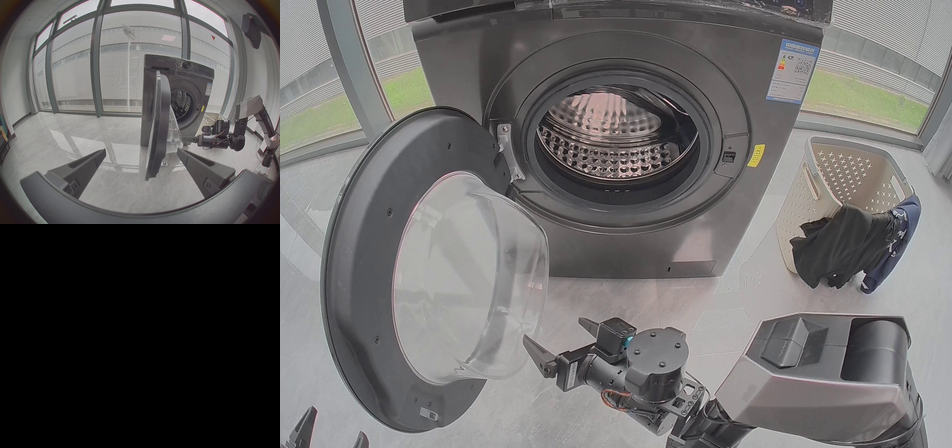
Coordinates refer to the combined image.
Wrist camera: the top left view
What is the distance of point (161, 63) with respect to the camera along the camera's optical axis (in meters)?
0.432

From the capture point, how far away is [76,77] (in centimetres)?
112.8

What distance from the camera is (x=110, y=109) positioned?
1.435 m

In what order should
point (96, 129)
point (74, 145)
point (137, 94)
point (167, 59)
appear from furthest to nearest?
point (137, 94)
point (96, 129)
point (74, 145)
point (167, 59)

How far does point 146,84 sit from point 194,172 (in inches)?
20.35

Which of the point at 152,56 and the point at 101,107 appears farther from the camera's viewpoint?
the point at 101,107

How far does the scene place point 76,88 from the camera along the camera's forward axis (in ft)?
4.019

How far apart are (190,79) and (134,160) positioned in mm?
813

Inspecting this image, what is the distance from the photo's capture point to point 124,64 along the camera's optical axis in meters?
1.088

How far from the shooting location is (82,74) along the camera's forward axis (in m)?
1.111

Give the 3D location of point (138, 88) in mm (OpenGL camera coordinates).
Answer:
(-20, 392, -1258)

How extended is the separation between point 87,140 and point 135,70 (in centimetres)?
122.0

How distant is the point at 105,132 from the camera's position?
0.962m

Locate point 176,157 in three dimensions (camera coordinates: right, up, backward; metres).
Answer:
(0.366, -0.456, -0.631)

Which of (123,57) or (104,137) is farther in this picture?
(123,57)

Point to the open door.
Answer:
[157, 125]

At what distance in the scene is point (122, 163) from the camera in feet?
1.916

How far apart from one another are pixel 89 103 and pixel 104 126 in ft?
2.179
